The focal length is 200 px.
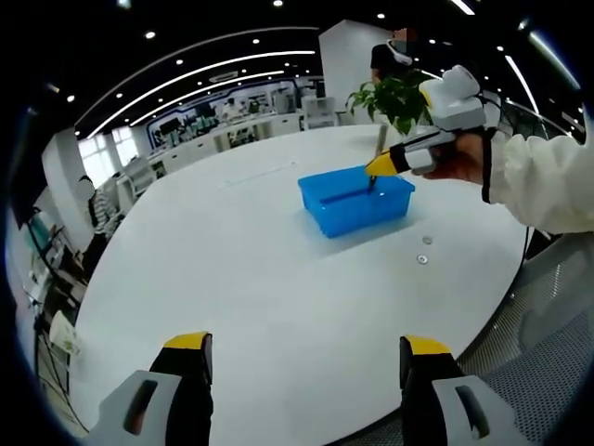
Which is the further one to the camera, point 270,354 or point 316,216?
point 316,216

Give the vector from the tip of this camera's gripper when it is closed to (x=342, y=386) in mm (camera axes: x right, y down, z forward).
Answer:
(26, 68, 19)

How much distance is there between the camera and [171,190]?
580 millimetres

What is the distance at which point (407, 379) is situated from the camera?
0.063 m

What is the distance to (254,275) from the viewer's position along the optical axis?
0.802ft

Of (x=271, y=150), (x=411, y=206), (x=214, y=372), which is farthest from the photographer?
(x=271, y=150)

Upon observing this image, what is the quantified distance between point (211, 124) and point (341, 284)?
5.760m

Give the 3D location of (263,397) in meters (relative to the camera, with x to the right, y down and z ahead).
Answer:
(-0.041, 0.140, 0.132)

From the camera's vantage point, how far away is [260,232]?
1.022ft

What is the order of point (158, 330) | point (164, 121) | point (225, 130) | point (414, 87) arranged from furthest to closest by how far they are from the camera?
1. point (164, 121)
2. point (225, 130)
3. point (414, 87)
4. point (158, 330)

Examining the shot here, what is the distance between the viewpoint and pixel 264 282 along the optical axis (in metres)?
0.235

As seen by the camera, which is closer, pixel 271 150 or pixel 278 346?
pixel 278 346

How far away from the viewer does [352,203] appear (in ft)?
0.825

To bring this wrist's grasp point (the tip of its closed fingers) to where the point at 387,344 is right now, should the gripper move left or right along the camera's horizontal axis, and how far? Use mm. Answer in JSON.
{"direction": "right", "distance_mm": 72}

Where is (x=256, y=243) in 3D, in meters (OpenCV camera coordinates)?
(-0.079, 0.004, 0.291)

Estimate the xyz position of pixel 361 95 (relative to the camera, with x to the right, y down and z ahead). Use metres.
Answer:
(0.199, -0.547, 0.564)

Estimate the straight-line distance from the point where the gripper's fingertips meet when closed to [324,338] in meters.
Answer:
0.069

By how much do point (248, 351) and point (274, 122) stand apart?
9.032 ft

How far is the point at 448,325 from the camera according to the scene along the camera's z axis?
0.156 m

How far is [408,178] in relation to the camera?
414mm

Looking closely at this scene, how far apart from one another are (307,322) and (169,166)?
283.3 centimetres

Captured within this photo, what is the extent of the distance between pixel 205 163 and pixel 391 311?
3.007 ft

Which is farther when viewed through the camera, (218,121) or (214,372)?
(218,121)

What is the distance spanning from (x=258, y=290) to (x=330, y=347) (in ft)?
0.358

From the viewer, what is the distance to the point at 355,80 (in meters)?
2.271

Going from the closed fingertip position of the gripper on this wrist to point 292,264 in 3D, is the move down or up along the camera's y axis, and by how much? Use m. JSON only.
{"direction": "up", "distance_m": 0.029}

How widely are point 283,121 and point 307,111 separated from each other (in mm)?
378
